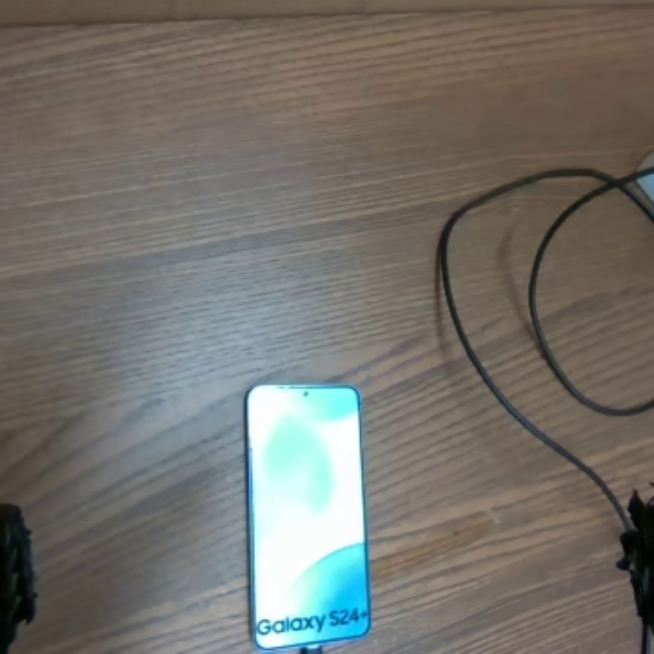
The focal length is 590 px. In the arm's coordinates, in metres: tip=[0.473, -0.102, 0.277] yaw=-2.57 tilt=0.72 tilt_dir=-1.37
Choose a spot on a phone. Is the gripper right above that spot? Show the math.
Phone: pixel (304, 418)
Spot straight below the gripper: (174, 473)
Error right in the picture: about 0.079 m
Error up in the picture: about 0.035 m
Picture right, in the arm's axes = (cos(yaw), sin(yaw)) = (cos(-2.57), sin(-2.57)) = (-0.841, -0.541)
Picture up, in the arm's axes = (-sin(yaw), cos(yaw)) = (0.541, -0.841)
Move = error right * picture right + error up * picture up = 0.079 * (-0.841, -0.541) + 0.035 * (0.541, -0.841) = (-0.048, -0.072) m
Target = tip + move = (0.473, -0.102) + (-0.048, -0.072) = (0.425, -0.174) m
Length of the move = sqrt((-0.048)^2 + (-0.072)^2) = 0.087 m
Lined up (within 0.02 m)? 0.087 >= 0.02, so no
